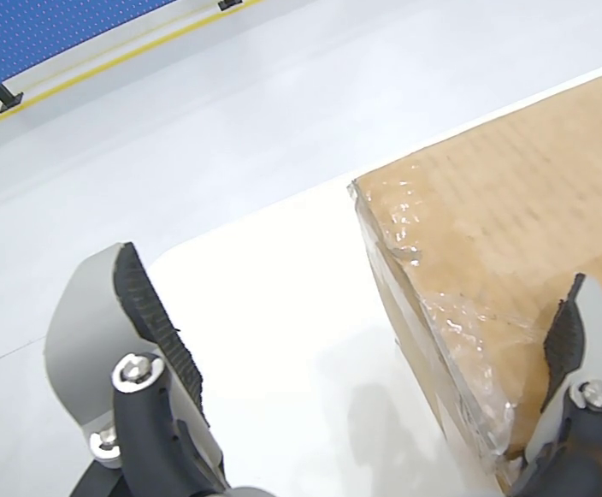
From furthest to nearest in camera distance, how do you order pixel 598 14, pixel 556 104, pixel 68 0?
pixel 68 0, pixel 598 14, pixel 556 104

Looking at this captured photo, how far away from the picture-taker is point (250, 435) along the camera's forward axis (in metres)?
0.28

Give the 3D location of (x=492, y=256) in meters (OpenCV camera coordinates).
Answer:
(0.065, 0.003, 0.131)

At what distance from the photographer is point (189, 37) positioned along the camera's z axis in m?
2.38

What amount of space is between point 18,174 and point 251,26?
53.07 inches

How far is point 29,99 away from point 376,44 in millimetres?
1979

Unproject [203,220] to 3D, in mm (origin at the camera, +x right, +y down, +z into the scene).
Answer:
(-321, -94, 1421)

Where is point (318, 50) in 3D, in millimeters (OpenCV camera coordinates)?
(80, -911, 1898)

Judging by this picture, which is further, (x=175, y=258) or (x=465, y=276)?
(x=175, y=258)

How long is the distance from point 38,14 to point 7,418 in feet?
6.92

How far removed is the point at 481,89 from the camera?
4.679 feet

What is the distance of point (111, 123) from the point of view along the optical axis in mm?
2012

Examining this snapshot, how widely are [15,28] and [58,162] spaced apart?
3.242ft

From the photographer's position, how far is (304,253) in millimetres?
370

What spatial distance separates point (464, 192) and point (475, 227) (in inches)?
0.67

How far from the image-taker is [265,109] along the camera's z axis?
67.86 inches

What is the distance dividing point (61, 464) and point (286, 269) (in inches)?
41.64

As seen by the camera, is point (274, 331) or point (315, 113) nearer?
point (274, 331)

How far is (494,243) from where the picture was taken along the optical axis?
5.27 inches

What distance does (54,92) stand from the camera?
95.47 inches

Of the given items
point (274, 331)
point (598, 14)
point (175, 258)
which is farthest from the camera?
point (598, 14)

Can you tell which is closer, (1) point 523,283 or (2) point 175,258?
(1) point 523,283

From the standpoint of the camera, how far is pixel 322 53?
74.01 inches
